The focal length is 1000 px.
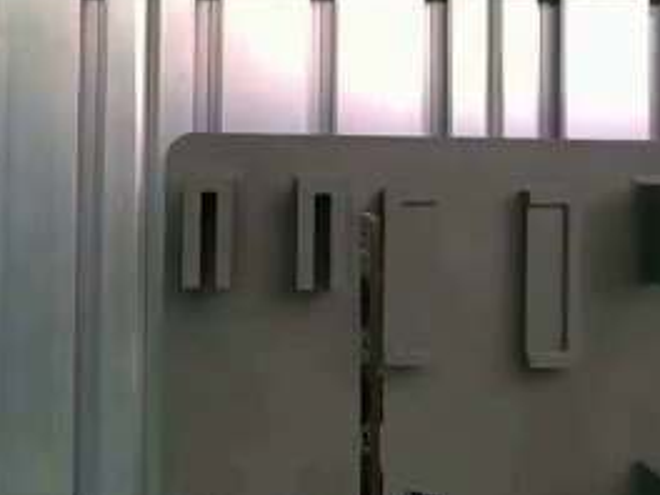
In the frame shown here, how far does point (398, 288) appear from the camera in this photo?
0.327m

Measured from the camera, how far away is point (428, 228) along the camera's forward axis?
0.328 metres

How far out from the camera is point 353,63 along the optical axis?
0.338 meters

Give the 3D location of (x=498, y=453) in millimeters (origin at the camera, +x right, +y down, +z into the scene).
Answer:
(57, 69, 343)

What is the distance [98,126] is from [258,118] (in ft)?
0.180

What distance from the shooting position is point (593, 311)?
342mm

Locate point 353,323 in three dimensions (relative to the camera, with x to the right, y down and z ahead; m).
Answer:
(0.008, 0.025, 0.338)

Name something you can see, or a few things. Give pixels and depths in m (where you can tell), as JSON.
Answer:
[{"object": "ram", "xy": [373, 361]}, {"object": "tray", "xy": [486, 483], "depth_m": 0.344}]

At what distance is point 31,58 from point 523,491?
0.223 meters

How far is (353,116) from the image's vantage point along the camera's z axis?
339mm

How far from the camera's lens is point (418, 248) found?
1.076 ft

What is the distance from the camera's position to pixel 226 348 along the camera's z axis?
13.27 inches

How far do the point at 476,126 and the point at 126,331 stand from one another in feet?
0.455

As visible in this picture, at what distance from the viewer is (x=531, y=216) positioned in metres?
0.329

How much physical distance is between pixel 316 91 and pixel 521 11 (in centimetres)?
7.7
